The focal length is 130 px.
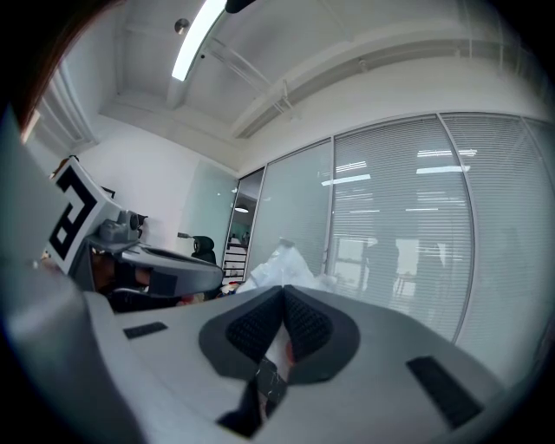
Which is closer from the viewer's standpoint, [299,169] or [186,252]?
[299,169]

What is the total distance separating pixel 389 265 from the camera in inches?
27.05

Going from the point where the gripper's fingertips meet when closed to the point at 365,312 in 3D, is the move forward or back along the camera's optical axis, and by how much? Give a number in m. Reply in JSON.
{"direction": "back", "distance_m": 0.050}

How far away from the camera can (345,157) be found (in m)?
1.09

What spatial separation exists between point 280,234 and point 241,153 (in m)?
2.25

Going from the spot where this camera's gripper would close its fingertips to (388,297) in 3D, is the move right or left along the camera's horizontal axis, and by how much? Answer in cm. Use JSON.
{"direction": "right", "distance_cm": 70.2}

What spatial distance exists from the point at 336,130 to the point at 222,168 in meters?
2.05

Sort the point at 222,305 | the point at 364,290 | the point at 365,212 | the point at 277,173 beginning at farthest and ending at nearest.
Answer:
the point at 277,173, the point at 365,212, the point at 364,290, the point at 222,305

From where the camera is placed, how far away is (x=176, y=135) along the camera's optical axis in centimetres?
168.0

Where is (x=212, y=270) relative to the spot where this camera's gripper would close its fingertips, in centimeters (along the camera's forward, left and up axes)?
(1.8, 6.6, -0.1)

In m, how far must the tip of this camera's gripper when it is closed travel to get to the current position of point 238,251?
2.76

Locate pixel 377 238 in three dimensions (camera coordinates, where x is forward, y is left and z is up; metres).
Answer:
(0.787, -0.670, -0.127)

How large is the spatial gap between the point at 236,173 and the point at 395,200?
264.7 centimetres

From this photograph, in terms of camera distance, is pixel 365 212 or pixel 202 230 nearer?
pixel 365 212

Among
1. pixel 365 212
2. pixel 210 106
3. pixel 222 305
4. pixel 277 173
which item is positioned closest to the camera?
pixel 222 305

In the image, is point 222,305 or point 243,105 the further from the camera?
point 243,105

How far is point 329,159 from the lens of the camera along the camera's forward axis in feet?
3.98

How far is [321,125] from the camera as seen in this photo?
137.1cm

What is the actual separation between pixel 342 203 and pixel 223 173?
2.20 meters

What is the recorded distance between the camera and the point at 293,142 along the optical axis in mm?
1639

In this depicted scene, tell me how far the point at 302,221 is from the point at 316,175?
0.50 metres

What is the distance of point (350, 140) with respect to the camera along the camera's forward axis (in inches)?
42.59

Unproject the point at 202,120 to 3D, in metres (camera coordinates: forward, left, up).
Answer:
(1.994, 1.577, 1.976)

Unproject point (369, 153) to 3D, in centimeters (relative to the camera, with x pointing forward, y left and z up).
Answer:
(93.2, -76.4, 57.2)

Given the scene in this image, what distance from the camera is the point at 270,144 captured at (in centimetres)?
200.6

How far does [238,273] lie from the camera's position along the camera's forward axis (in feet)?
8.49

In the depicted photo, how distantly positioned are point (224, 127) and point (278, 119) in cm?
123.0
